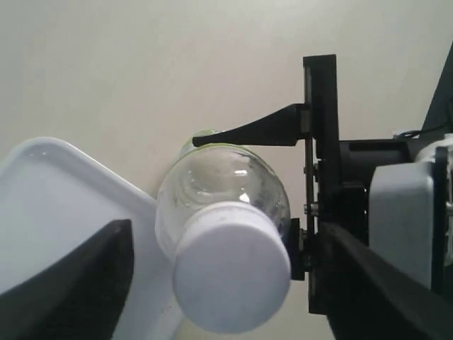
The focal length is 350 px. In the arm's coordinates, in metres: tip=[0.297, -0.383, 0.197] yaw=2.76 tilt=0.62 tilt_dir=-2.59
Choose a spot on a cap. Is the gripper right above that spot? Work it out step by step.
Cap: pixel (232, 268)
Going straight down, the gripper lands at: (229, 247)
Gap right in the image ≈ -0.005 m
Gap up in the image ≈ -0.004 m
Image right, in the arm's axes = (cos(yaw), sin(yaw)) = (cos(2.76), sin(2.76)) = (-0.928, 0.372)
Image up, in the arm's axes = (-sin(yaw), cos(yaw)) = (-0.372, -0.928)
Move = gap right × image right + gap up × image up = -0.005 × (-0.928, 0.372) + (-0.004) × (-0.372, -0.928) = (0.006, 0.002) m
Target = tip + move = (0.297, -0.383) + (0.006, 0.002) = (0.303, -0.381) m
Length of the move = √(0.006² + 0.002²) = 0.006 m
Lined up (within 0.02 m)? 0.006 < 0.02, so yes
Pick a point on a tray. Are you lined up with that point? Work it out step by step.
Tray: pixel (50, 192)
Going straight down, the gripper lands at: (229, 247)
Gap right in the image ≈ -0.067 m
Gap up in the image ≈ 0.020 m
Image right, in the arm's axes = (cos(yaw), sin(yaw)) = (cos(2.76), sin(2.76)) = (-0.928, 0.372)
Image up, in the arm's axes = (-sin(yaw), cos(yaw)) = (-0.372, -0.928)
Move = gap right × image right + gap up × image up = -0.067 × (-0.928, 0.372) + 0.020 × (-0.372, -0.928) = (0.055, -0.043) m
Target = tip + move = (0.297, -0.383) + (0.055, -0.043) = (0.352, -0.426) m
Length of the move = √(0.055² + (-0.043)²) = 0.070 m
Lined up (within 0.02 m)? 0.070 ≥ 0.02, so no
